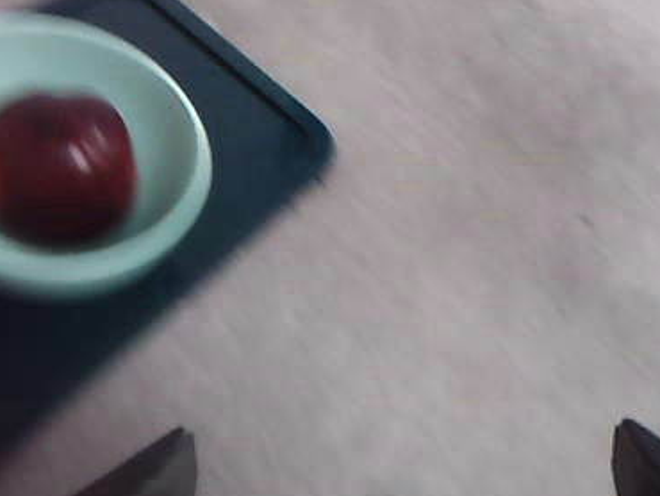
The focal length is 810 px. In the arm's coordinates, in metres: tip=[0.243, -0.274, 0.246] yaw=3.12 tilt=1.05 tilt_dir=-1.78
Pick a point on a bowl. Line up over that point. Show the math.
Bowl: pixel (163, 218)
Where the gripper would land: below the image
Offset right in the image: about -0.056 m
Offset up in the image: about 0.173 m
Image right, in the arm's axes = (cos(yaw), sin(yaw)) = (cos(3.12), sin(3.12)) = (-1.000, 0.022)
Image up, in the arm's axes = (-sin(yaw), cos(yaw)) = (-0.022, -1.000)
Move = offset right * image right + offset up * image up = -0.056 * (-1.000, 0.022) + 0.173 * (-0.022, -1.000) = (0.052, -0.174) m
Goal = tip + move = (0.243, -0.274) + (0.052, -0.174) = (0.295, -0.448) m
Distance to move = sqrt(0.052^2 + (-0.174)^2) = 0.182 m
Already lined up (within 0.02 m)? 0.182 >= 0.02, so no
